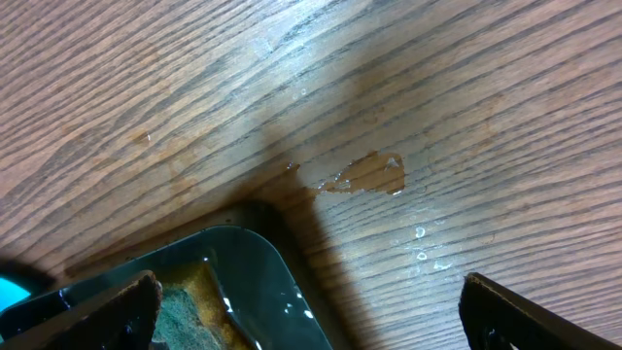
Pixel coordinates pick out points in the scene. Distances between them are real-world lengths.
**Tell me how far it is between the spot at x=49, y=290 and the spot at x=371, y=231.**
0.229 m

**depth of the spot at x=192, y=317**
0.182 m

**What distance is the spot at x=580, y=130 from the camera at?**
0.151 m

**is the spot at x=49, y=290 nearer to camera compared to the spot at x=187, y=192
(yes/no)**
no

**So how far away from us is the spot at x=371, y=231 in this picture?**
0.183 m

